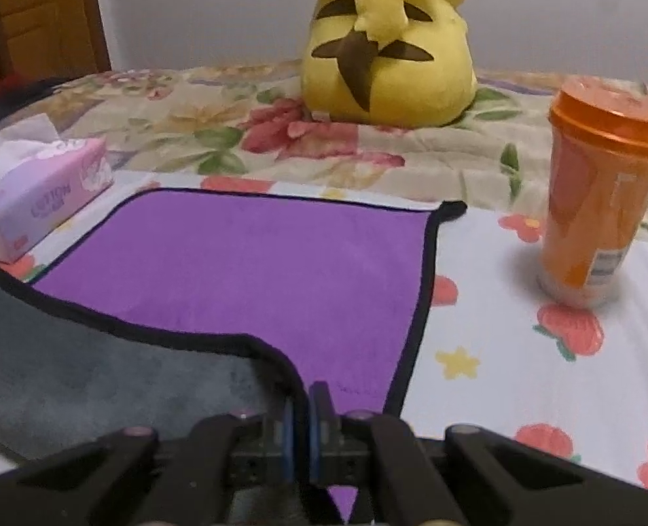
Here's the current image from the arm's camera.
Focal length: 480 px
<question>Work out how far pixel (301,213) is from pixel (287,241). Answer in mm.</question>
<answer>roughly 40 millimeters</answer>
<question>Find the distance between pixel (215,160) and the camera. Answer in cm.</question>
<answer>Its depth is about 55.5 centimeters.</answer>
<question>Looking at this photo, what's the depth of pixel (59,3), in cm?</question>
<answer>Depth: 142.3 centimeters.</answer>
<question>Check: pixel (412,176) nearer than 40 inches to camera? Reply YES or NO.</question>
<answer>YES</answer>
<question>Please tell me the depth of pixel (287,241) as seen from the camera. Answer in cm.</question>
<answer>The camera is 36.1 centimeters from pixel (287,241).</answer>
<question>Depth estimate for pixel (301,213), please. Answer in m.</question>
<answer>It's 0.392 meters away.</answer>
